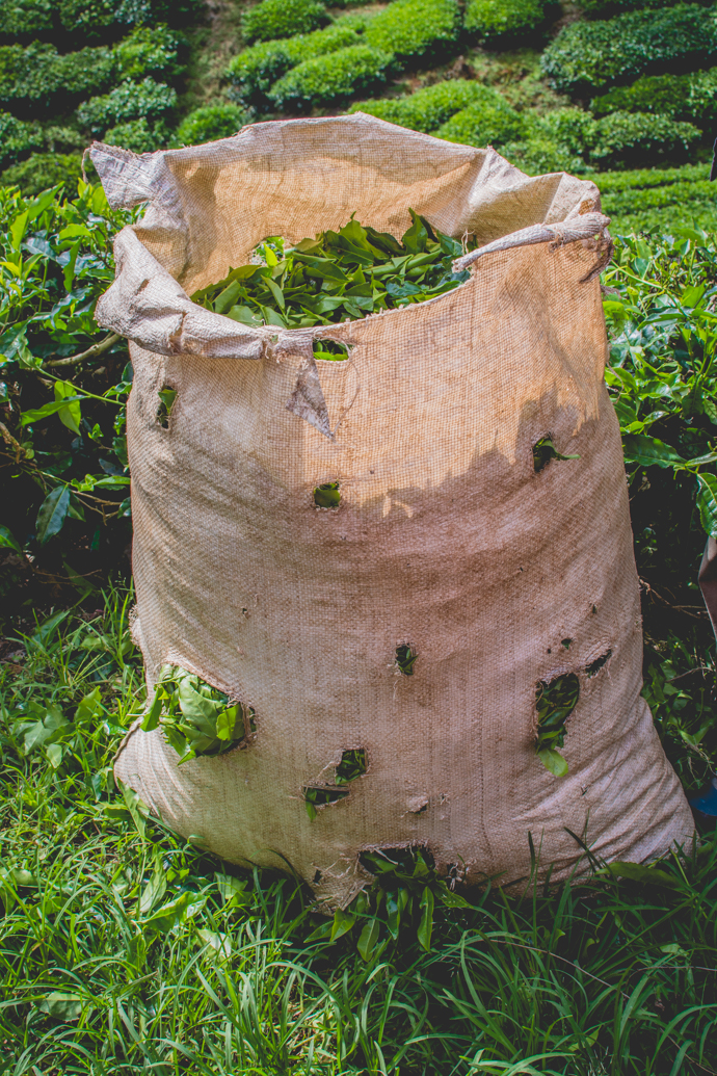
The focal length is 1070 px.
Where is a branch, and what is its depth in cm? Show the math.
Location: (86, 352)
Opposite edges: (45, 365), (120, 337)
Size in pixels = sqrt((120 - 45)^2 + (365 - 337)^2) = 80 px
Physical size ≈ 12.3 cm
Depth = focal length * physical size / size in pixels = 1070 * 12.3 / 80 = 164.5 cm
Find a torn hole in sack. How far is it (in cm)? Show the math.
Location: (196, 715)
Opposite edges: (153, 694), (250, 740)
Size in pixels = sqrt((250 - 153)^2 + (740 - 694)^2) = 107 px
Physical size ≈ 12.6 cm
Depth = focal length * physical size / size in pixels = 1070 * 12.6 / 107 = 126.0 cm
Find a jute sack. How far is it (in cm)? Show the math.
Location: (393, 523)
Opposite edges: (295, 125), (468, 878)
Size in pixels = sqrt((468 - 295)^2 + (878 - 125)^2) = 773 px
Physical size ≈ 89.1 cm
Depth = focal length * physical size / size in pixels = 1070 * 89.1 / 773 = 123.3 cm
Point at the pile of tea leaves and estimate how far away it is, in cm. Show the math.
Location: (338, 277)
Opposite edges: (193, 300), (462, 251)
Size in pixels = sqrt((462 - 193)^2 + (300 - 251)^2) = 273 px
Physical size ≈ 34.4 cm
Depth = focal length * physical size / size in pixels = 1070 * 34.4 / 273 = 134.8 cm
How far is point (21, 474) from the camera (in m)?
1.734
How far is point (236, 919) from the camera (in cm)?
136.6
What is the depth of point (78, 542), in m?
1.816
